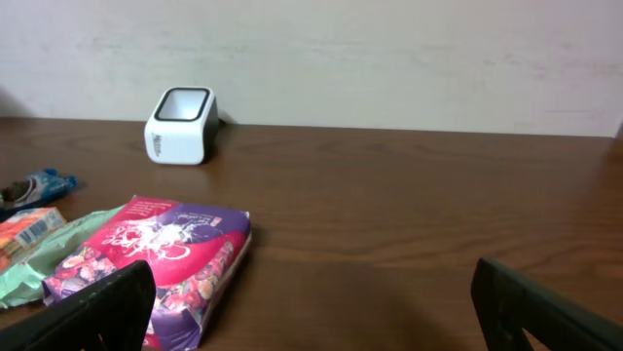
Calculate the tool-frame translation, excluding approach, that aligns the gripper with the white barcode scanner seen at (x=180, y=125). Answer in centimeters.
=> left by 18.6cm and down by 5.2cm
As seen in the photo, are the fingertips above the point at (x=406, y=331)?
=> yes
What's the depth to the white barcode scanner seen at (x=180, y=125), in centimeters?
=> 45.0cm
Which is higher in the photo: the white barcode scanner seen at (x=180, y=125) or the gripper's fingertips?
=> the white barcode scanner seen at (x=180, y=125)
